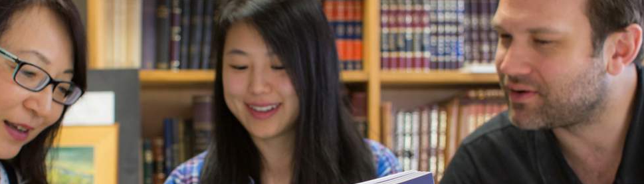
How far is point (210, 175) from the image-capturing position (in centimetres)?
154

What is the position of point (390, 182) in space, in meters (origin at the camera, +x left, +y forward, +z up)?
(-0.09, 0.98, -0.12)

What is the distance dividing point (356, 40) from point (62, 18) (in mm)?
1122

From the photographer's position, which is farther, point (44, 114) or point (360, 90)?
point (360, 90)

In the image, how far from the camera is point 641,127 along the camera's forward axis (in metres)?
1.43

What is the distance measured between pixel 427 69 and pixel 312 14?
0.87 meters

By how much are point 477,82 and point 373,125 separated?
1.47 feet

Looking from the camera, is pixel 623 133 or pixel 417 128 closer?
pixel 623 133

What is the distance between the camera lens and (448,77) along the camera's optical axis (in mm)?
2246

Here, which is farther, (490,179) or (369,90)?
(369,90)

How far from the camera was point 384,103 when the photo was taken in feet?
7.56

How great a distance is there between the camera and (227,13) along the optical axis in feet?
4.93

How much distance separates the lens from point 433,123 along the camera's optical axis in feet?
7.69

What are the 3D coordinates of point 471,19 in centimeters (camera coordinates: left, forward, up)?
(-49, 236, 24)

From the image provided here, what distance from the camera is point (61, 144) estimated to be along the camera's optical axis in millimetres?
1896

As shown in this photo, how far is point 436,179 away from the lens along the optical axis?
7.64 ft

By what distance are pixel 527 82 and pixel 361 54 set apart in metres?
0.90

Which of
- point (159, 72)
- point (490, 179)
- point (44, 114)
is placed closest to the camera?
point (44, 114)

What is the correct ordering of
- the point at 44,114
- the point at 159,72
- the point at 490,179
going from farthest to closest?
the point at 159,72
the point at 490,179
the point at 44,114

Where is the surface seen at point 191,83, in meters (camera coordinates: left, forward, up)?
(0.43, 2.31, 0.03)

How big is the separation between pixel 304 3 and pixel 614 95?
641mm

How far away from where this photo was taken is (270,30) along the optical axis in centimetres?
144

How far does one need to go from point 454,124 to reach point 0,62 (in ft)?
5.01
